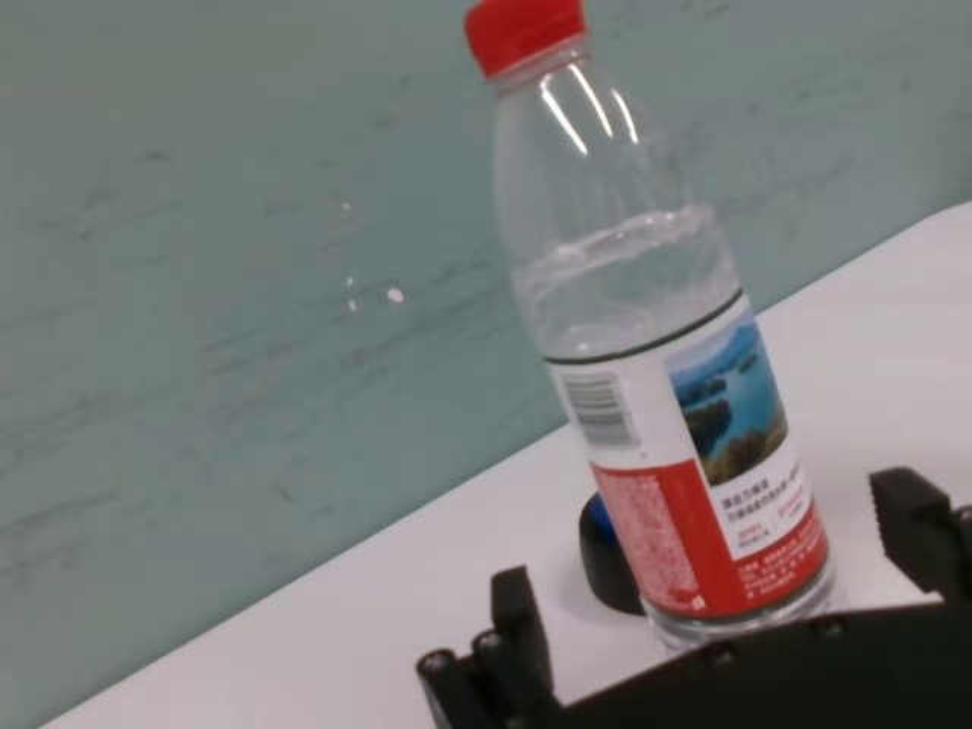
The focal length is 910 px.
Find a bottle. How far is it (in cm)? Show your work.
Pixel: (635, 307)
Opposite edges: (539, 350), (736, 272)
Span in the image = √((736 − 539)² + (350 − 272)²) = 212 px
Physical span ≈ 6.1 cm
Distance = focal length × physical span / span in the image = 910 × 6.1 / 212 = 26.2 cm
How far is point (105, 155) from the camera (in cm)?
46.5
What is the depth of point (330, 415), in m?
0.531
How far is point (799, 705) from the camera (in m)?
0.136
